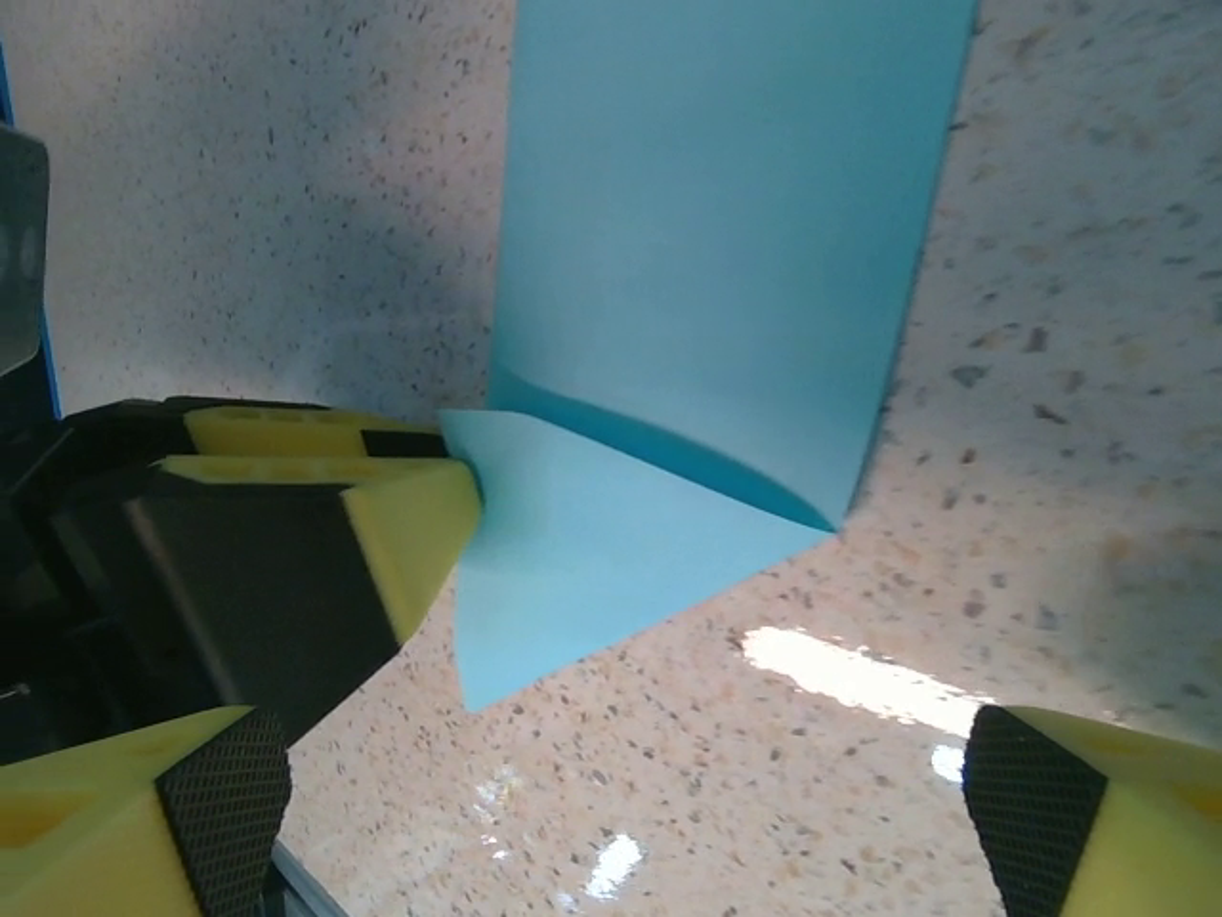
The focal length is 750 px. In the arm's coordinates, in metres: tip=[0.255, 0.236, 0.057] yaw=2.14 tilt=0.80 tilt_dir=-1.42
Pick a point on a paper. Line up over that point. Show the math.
Paper: pixel (722, 163)
Going straight down, the gripper lands at: (825, 627)
Gap right in the image ≈ -0.022 m
Gap up in the image ≈ 0.079 m
Image right, in the arm's axes = (cos(yaw), sin(yaw)) = (cos(2.14), sin(2.14)) = (-0.539, 0.842)
Image up, in the arm's axes = (-sin(yaw), cos(yaw)) = (-0.842, -0.539)
Move = gap right × image right + gap up × image up = -0.022 × (-0.539, 0.842) + 0.079 × (-0.842, -0.539) = (-0.055, -0.061) m
New position = tip + move = (0.255, 0.236) + (-0.055, -0.061) = (0.200, 0.175) m
Length of the move = √((-0.055)² + (-0.061)²) = 0.082 m
Lined up before moving (within 0.02 m)? 0.082 ≥ 0.02, so no
